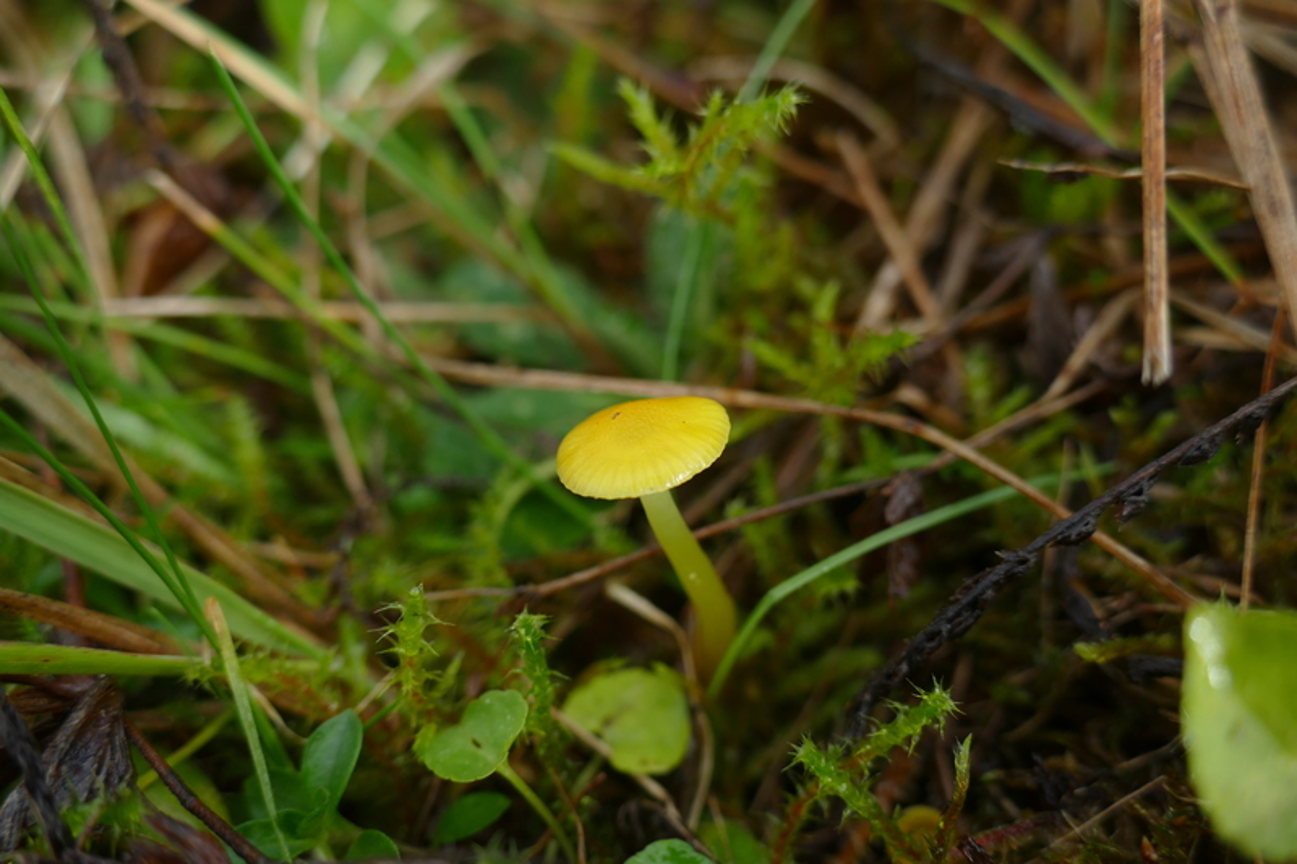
Guess how far the brown twig at x=785, y=504 is from the lens. (in cm) Round it. Leave out the unit.
11
larger object among the yellow mushroom at x=649, y=477 and the dry brown grass blade at x=803, y=409?
dry brown grass blade
length the brown twig at x=785, y=504 please
(in cm) Round it. Leave out the unit.
8
Depth estimate for the green grass blade at x=383, y=321, please. (in cm) Round it. Leave out the unit.
10
Before the grasp: does the broad green leaf at x=636, y=717 fit within a 3 cm grip aperture? Yes or no?
Yes.
